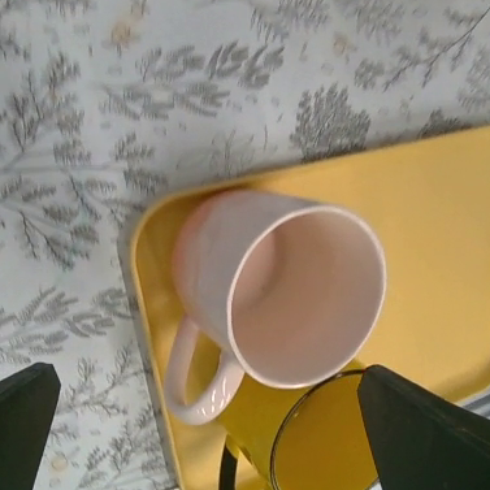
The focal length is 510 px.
### What direction, left or right, puts the gripper in line with the pale pink cup @ 287,294?
Right

### How far forward is the pale pink cup @ 287,294, measured from the fingertips along where the gripper points?
12 cm

### gripper pushed 10 cm where it points... still short of the yellow cup @ 320,437? True or false?
False

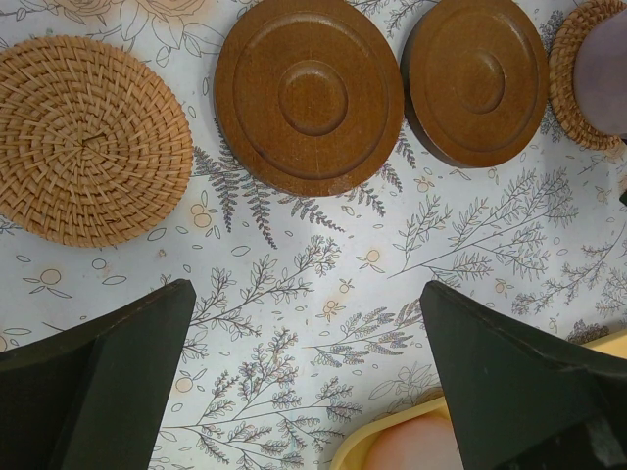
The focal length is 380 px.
### What direction, left or right, puts the gripper in line with the light woven coaster @ 89,137?
Left

### How far forward is the light woven coaster @ 89,137, measured from the fingertips along where the gripper points?
7 cm

### gripper pushed 8 cm where it points... still short of the brown coaster @ 309,93? True or false?
True

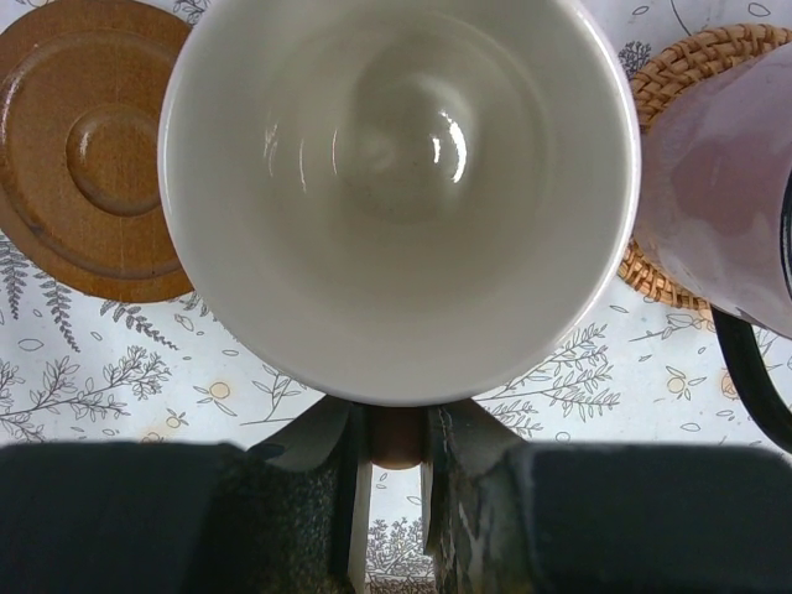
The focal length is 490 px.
### What direction, left or right, puts the gripper in line with the grey-purple cup @ 718,186?
Right

### How far forward is the grey-purple cup @ 718,186, measured from the fingertips along where the gripper points?
2 cm

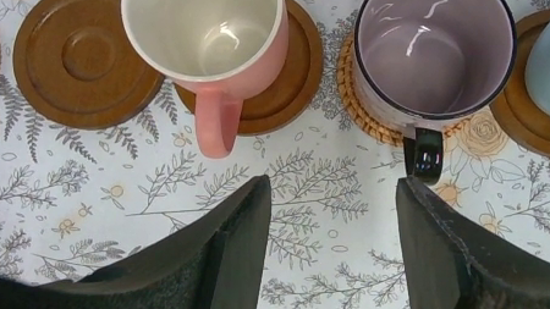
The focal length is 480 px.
### What direction, left or right, puts the gripper in line with the empty dark coaster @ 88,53?
Left

### How far forward is the pink cup @ 203,7, measured from the fingertips along where the gripper points?
18 cm

